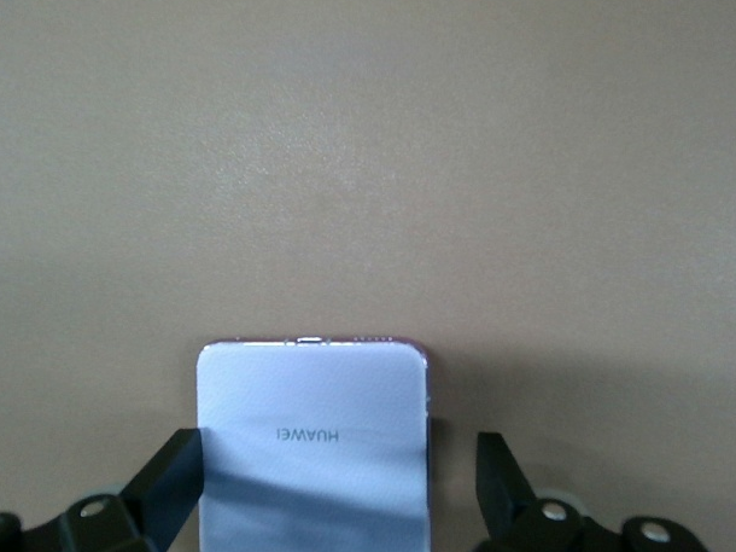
Is the spot at pixel [675, 21] less than 10 inches from the camera? Yes or no?
Answer: yes
Is the small white-lavender phone at [311, 453] less than 10 inches from the camera? Yes or no?
Answer: yes
Is the spot at pixel [533, 35] less than 14 inches from the camera? Yes or no?
Answer: yes
Is the spot at pixel [501, 298] less than 11 inches from the camera? Yes or no?
Answer: yes
Is the spot at pixel [670, 458] less than 10 inches from the camera? Yes or no?
Answer: yes
Is the spot at pixel [345, 430] less than 3.6 inches from the camera? Yes or no?
Answer: no
